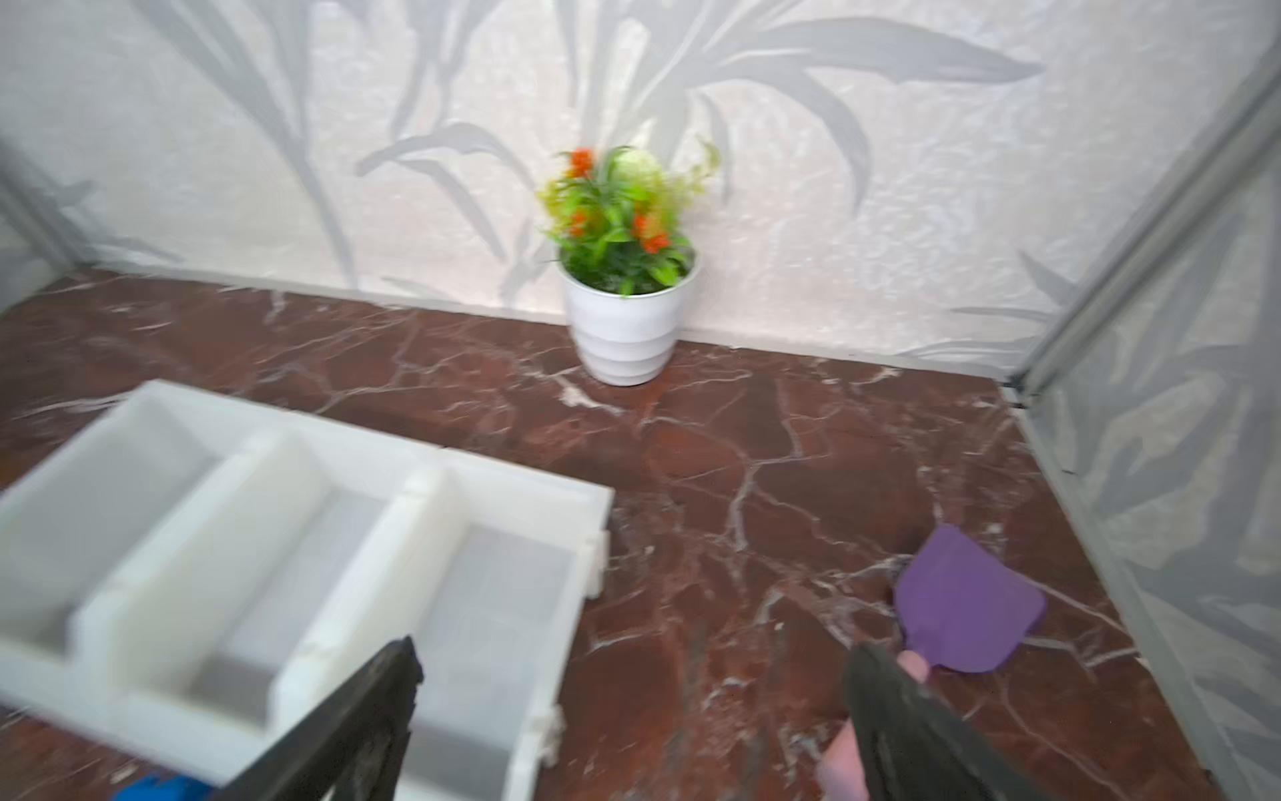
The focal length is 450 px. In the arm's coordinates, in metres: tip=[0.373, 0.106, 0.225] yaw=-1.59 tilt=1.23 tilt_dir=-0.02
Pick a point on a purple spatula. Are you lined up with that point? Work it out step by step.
Purple spatula: at (967, 605)
Where the gripper would land, going straight down: (619, 786)
Offset right in the image ≈ 0.239 m
Offset up in the image ≈ 0.089 m
Image right, in the arm's axes = (cos(yaw), sin(yaw)) = (cos(-1.59), sin(-1.59)) = (-0.019, -1.000)
Image up, in the arm's axes = (-sin(yaw), cos(yaw)) = (1.000, -0.019)
Move = offset right * image right + offset up * image up = 0.239 * (-0.019, -1.000) + 0.089 * (1.000, -0.019) = (0.084, -0.241) m
Goal = tip + move = (0.373, 0.106) + (0.084, -0.241) = (0.457, -0.135) m
Length of the move = sqrt(0.084^2 + (-0.241)^2) = 0.255 m
Lined up (within 0.02 m)? 0.255 >= 0.02, so no
